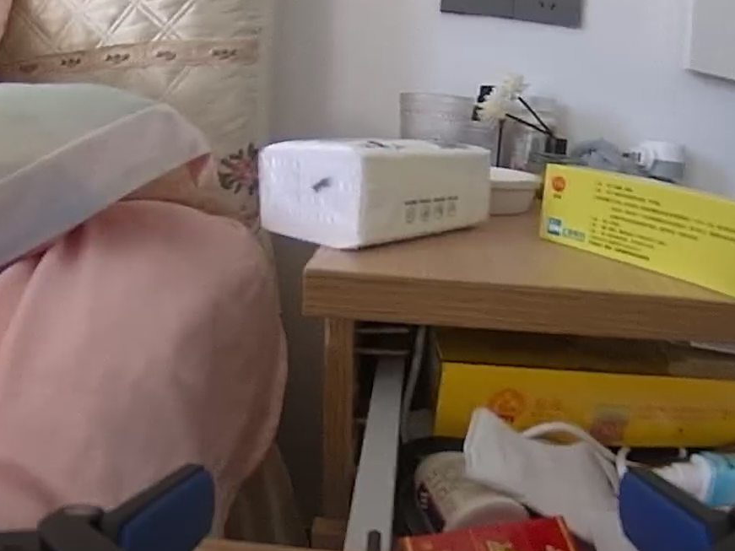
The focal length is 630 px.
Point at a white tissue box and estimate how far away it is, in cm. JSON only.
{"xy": [322, 191], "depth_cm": 34.3}
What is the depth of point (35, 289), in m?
0.280
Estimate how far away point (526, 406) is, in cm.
35.5
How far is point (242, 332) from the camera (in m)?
0.457
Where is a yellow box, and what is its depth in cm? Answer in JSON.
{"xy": [711, 241], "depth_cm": 32.2}
